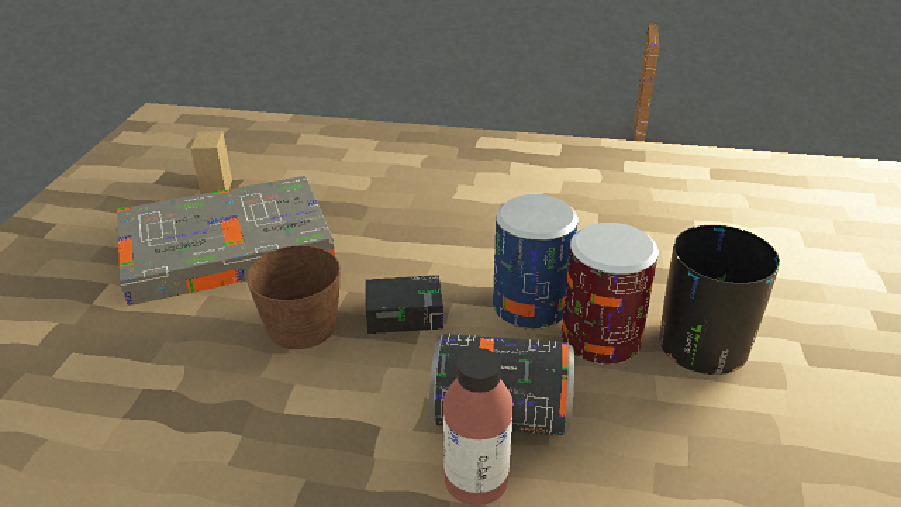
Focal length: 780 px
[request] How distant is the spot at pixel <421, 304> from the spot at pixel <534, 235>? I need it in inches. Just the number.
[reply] 5.0
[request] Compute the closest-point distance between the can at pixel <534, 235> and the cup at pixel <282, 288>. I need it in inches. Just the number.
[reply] 5.6
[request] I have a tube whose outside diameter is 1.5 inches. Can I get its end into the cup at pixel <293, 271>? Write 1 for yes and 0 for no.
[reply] 1
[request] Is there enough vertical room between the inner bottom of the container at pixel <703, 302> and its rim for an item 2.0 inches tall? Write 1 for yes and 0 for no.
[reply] 1
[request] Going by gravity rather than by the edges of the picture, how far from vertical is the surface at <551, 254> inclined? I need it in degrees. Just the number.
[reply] 0
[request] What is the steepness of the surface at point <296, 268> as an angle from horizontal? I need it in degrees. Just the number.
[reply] 82
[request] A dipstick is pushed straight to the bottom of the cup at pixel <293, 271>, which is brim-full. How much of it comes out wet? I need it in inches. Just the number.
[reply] 2.4
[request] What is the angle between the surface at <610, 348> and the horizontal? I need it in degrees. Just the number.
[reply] 90
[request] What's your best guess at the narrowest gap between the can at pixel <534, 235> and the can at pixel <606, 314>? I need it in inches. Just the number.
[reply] 0.2
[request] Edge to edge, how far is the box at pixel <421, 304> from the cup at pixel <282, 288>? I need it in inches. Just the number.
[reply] 1.0
